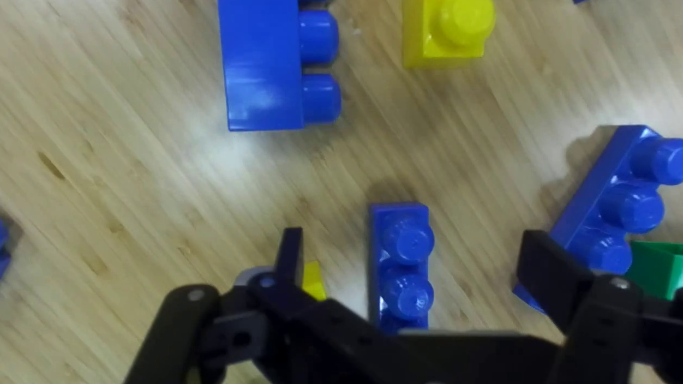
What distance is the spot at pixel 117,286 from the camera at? Roughly 22.9 centimetres from the viewpoint.
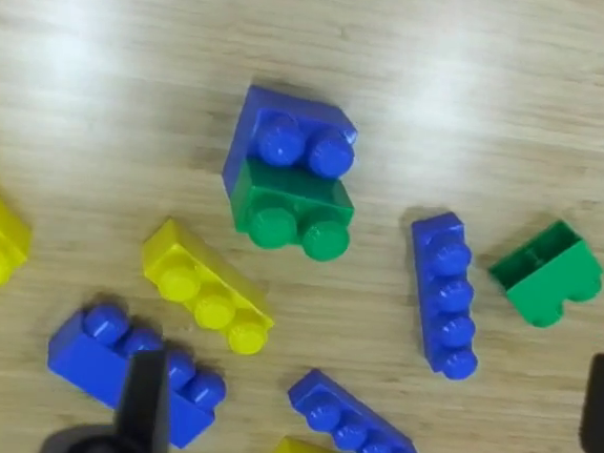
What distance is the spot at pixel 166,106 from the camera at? Roughly 47.9 centimetres from the viewpoint.
